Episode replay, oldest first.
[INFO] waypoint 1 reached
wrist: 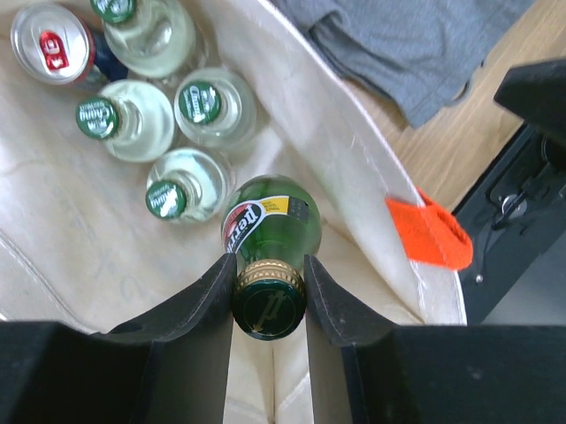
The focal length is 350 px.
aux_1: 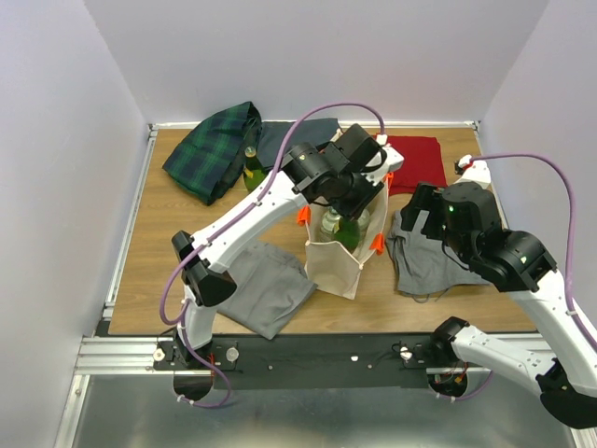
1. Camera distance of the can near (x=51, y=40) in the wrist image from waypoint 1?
23.6 cm
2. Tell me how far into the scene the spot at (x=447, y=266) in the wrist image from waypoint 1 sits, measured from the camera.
17.2 cm
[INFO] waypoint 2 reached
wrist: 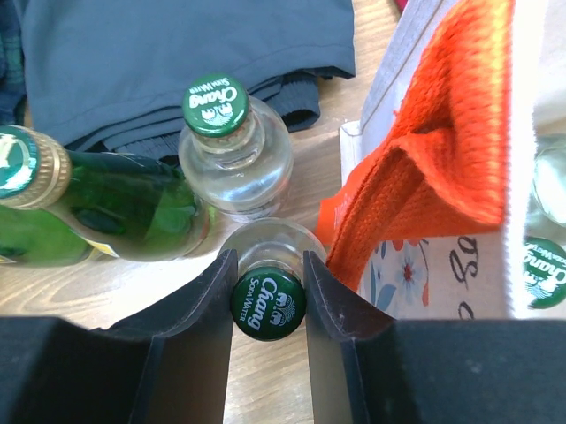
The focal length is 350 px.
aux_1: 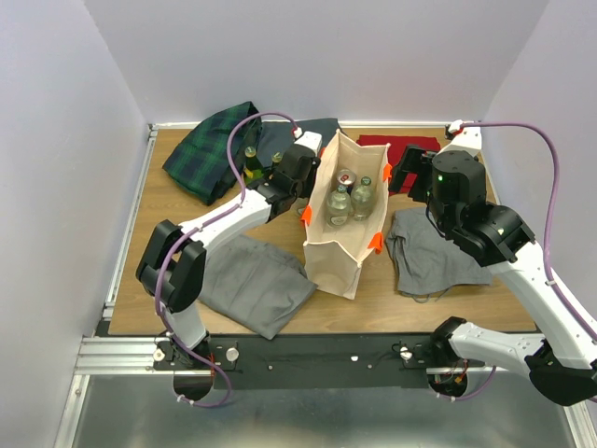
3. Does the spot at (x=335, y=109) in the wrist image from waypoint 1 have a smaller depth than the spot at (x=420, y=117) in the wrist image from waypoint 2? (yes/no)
no
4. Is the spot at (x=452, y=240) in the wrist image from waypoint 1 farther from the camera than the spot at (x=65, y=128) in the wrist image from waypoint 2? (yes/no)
no
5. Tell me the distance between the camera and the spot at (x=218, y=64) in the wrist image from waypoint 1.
34.2 cm
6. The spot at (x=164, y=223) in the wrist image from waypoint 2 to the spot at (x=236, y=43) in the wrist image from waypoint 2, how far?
16.5 cm
